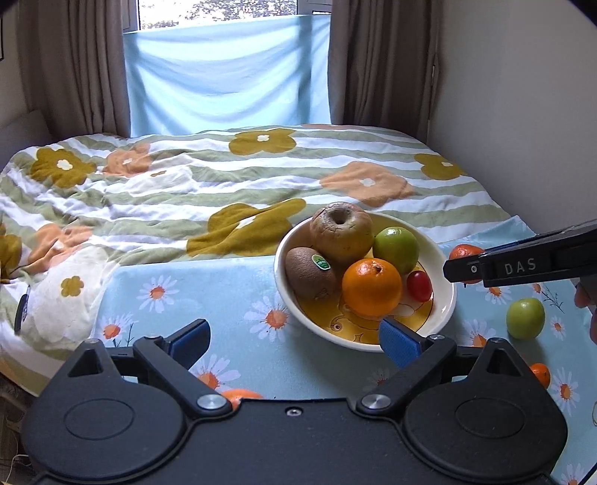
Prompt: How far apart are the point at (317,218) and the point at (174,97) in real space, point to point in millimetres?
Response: I get 1398 millimetres.

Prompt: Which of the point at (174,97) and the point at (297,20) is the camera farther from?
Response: the point at (174,97)

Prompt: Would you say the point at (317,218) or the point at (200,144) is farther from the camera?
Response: It's the point at (200,144).

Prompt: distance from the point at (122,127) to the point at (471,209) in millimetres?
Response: 1660 millimetres

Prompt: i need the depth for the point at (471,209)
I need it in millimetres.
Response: 689 millimetres or so.

